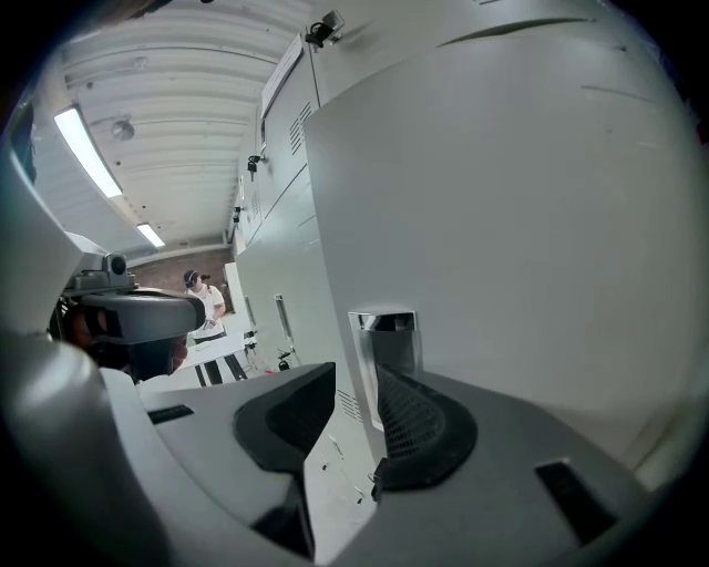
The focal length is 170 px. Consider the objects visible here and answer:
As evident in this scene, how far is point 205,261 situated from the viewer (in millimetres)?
3396

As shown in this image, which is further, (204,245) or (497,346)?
(204,245)

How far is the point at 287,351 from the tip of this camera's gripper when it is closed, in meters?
0.348

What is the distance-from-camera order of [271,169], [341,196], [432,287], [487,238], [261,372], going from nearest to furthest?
[487,238] → [432,287] → [341,196] → [271,169] → [261,372]

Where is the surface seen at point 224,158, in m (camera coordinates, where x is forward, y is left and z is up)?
(1.482, 1.662, 1.547)

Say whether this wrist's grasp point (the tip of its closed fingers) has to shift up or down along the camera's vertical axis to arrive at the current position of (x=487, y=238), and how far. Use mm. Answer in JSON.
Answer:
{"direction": "up", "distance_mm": 81}

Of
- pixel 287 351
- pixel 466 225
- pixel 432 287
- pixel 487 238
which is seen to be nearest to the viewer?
pixel 487 238

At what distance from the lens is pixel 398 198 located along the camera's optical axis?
13.9cm

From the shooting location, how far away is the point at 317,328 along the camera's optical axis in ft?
0.827

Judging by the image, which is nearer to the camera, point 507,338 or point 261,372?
point 507,338

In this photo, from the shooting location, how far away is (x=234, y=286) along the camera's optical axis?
3266 millimetres

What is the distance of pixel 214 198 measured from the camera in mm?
2186

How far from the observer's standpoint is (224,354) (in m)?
1.220

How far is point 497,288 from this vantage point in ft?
0.342

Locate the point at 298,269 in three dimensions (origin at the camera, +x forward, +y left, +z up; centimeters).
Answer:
(25.5, 9.2, 2.0)

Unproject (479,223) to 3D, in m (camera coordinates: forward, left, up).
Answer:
(0.106, -0.092, 0.044)

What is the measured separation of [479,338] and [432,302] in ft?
0.162

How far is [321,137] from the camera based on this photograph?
17.0 centimetres

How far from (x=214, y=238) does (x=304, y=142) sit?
4.925 metres

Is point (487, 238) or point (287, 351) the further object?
point (287, 351)

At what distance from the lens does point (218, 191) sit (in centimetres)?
205.6

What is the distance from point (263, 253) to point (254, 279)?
12.3 centimetres

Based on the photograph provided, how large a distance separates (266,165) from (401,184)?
34.2 centimetres

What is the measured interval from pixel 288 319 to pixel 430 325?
284mm

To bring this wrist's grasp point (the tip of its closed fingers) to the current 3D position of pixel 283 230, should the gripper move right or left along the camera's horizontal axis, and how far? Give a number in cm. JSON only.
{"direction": "left", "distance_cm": 12.2}

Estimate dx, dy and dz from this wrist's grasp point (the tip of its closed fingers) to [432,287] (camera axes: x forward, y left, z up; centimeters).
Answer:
(2.7, -7.1, 4.9)

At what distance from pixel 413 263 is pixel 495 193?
86 mm
